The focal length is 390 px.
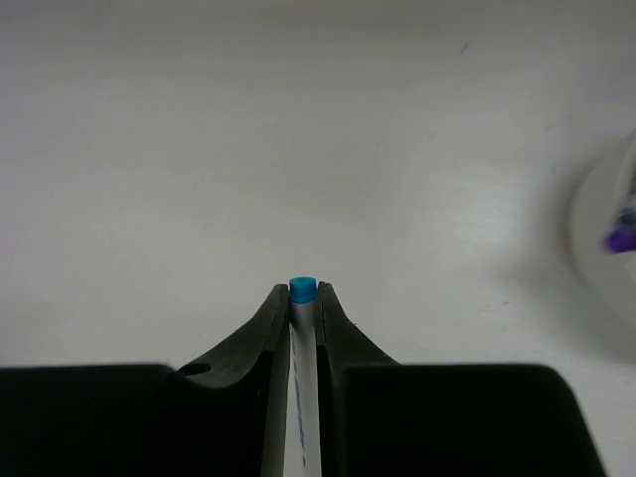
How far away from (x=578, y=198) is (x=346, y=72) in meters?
0.205

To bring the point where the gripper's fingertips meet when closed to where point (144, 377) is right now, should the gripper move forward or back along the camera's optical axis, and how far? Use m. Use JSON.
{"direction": "back", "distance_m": 0.116}

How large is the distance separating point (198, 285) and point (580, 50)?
35.6cm

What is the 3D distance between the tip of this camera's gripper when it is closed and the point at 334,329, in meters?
0.054

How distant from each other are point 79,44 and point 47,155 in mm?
121

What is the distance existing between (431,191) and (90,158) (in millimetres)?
328

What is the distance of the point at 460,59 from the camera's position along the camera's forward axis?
30.9 cm

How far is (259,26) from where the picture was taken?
35.6 centimetres

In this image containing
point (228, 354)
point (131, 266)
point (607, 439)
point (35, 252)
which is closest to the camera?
point (228, 354)

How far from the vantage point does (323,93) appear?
33.4 centimetres

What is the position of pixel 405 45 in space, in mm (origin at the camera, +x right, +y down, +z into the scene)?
(71, -162, 321)

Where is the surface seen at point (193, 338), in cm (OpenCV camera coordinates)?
(-11.1, 8.5, 34.2)

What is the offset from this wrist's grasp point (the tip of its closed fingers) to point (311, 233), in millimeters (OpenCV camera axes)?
(-2, -26, 176)

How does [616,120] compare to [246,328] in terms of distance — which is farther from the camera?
[616,120]

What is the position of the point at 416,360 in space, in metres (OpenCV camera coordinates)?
(0.073, 0.090, 0.296)

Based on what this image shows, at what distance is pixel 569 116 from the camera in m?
0.286

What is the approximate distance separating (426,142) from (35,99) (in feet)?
1.330

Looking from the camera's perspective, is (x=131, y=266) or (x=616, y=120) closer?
(x=616, y=120)

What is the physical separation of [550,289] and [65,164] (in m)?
0.452

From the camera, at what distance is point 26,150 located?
40.7cm

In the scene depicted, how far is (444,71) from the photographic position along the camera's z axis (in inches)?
12.27

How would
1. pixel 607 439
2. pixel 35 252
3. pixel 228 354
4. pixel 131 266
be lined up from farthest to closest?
pixel 35 252, pixel 131 266, pixel 607 439, pixel 228 354

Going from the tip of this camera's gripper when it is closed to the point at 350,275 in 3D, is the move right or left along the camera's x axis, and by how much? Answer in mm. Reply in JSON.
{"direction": "right", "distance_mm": 29}

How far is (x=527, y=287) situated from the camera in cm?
28.3

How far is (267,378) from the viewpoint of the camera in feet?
0.213

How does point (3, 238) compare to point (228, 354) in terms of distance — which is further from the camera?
point (3, 238)

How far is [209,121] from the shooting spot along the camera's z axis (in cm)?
35.8
